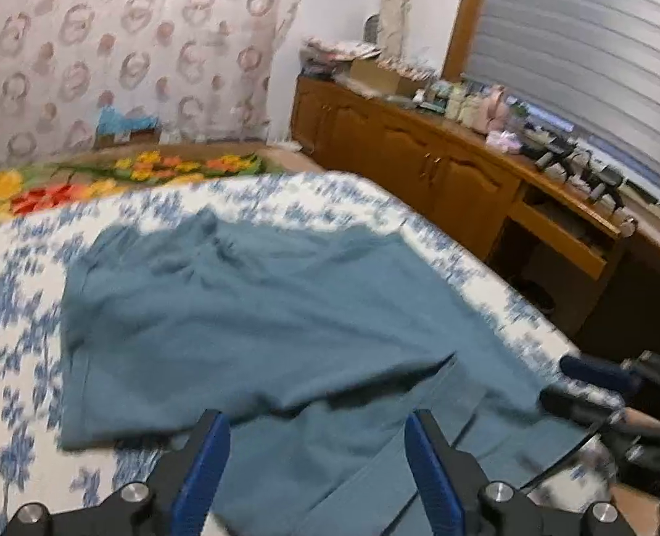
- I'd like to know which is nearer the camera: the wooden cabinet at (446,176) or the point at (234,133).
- The wooden cabinet at (446,176).
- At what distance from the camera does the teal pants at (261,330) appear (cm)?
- 23 centimetres.
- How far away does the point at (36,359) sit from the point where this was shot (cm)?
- 18 centimetres.
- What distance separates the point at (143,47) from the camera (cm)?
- 153 centimetres.
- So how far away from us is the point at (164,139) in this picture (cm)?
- 186 centimetres.
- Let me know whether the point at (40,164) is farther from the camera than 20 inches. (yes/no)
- Yes.
